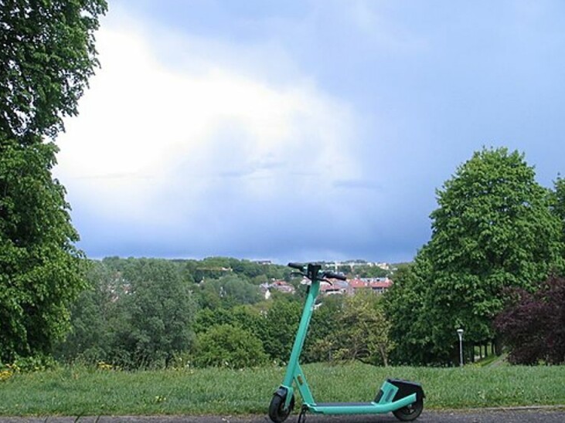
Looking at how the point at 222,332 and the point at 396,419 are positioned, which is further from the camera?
the point at 222,332

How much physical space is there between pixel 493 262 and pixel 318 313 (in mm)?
32256

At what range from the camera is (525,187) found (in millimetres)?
39586

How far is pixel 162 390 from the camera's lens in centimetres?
832

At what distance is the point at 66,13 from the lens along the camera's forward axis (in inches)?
719

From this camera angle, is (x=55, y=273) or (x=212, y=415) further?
(x=55, y=273)

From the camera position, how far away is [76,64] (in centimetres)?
1808

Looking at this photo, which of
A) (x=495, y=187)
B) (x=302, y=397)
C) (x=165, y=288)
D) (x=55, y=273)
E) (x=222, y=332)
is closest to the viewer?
(x=302, y=397)

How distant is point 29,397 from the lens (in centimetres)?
794

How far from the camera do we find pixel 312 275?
21.7ft

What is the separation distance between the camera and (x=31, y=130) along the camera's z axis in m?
18.6

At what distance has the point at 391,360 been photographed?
52.4 meters

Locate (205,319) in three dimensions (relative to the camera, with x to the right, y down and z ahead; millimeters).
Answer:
(-8458, 11895, 78133)

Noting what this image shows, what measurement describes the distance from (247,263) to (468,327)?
36.5 metres

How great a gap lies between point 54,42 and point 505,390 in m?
14.0

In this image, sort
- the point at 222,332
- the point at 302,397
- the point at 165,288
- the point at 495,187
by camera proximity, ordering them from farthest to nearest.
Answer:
the point at 222,332 → the point at 165,288 → the point at 495,187 → the point at 302,397

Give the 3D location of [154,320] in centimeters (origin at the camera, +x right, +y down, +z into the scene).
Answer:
(-1014, 865, 5647)

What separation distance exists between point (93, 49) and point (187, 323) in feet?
137

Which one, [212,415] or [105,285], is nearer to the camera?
[212,415]

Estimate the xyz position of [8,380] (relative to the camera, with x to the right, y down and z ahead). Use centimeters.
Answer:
(-387, 240, 1014)

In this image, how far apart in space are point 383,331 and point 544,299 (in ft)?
110

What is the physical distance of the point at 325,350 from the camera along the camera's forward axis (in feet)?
202

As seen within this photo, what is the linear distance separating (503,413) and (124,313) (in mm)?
52624
